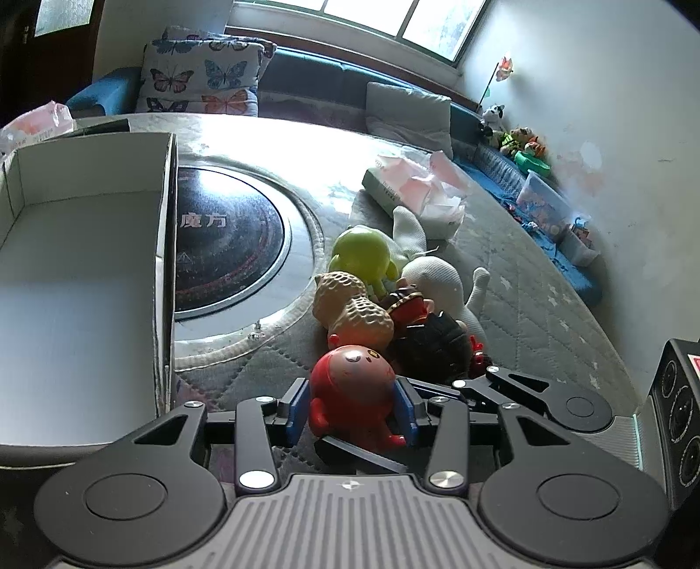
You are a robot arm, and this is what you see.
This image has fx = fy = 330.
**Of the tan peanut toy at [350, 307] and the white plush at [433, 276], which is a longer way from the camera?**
the white plush

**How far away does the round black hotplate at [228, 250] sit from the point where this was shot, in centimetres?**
27.2 cm

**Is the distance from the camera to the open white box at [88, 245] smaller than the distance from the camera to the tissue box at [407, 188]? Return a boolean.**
true

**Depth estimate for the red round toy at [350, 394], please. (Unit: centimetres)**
14.4 cm

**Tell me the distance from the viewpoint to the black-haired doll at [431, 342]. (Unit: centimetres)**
21.0 cm

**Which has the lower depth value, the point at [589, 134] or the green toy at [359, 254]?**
the green toy at [359, 254]

